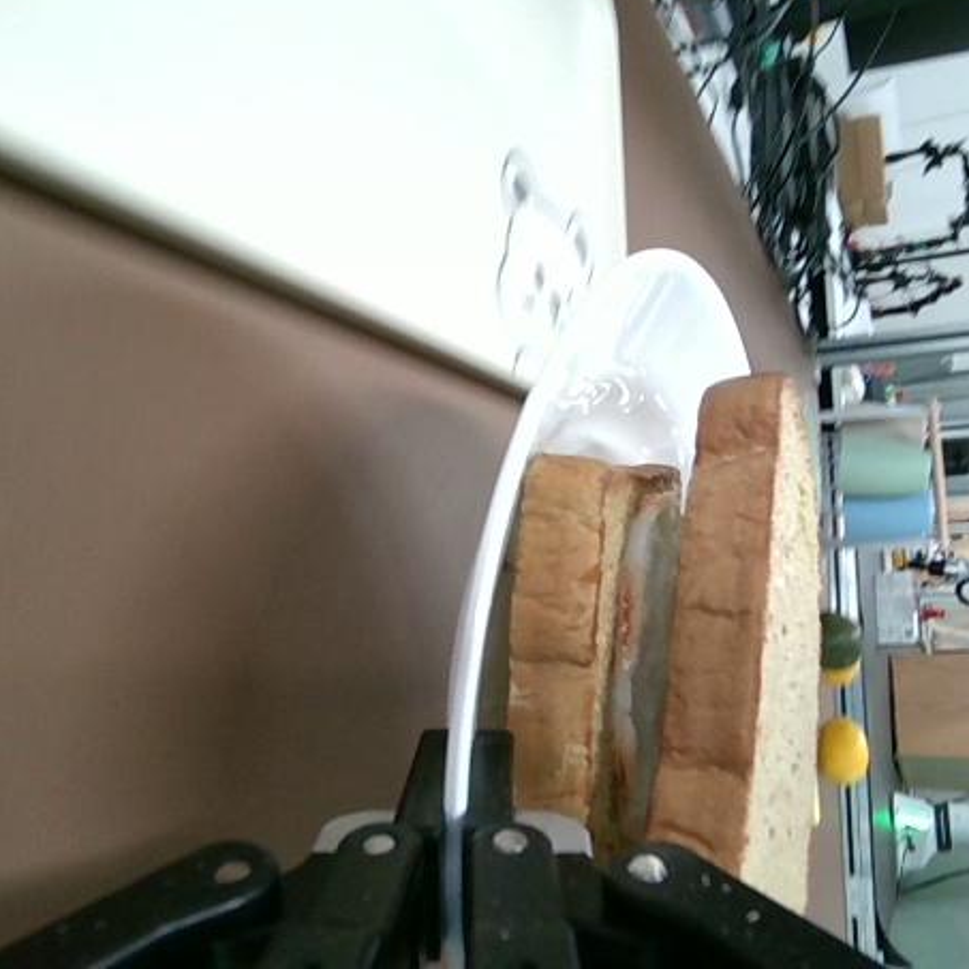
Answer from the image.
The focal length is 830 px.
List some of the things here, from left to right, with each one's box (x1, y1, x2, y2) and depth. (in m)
- bread slice: [507, 456, 680, 853], 0.154 m
- sandwich: [507, 374, 819, 911], 0.177 m
- bread slice: [648, 374, 819, 911], 0.149 m
- yellow lemon: [817, 717, 871, 785], 0.984 m
- green fabric roll: [839, 434, 930, 496], 1.042 m
- blue fabric roll: [843, 490, 935, 545], 1.067 m

